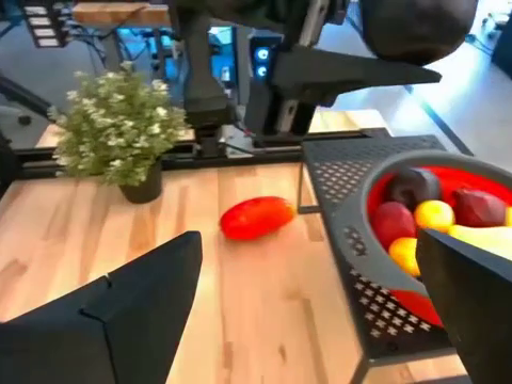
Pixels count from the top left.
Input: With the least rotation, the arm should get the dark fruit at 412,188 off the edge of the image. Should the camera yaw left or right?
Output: left
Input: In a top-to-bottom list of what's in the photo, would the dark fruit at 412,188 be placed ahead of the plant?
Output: no
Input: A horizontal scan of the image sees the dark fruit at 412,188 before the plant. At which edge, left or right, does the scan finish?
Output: left
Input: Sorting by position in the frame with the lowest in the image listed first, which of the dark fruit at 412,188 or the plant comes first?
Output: the dark fruit
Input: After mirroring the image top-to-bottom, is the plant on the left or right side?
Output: left
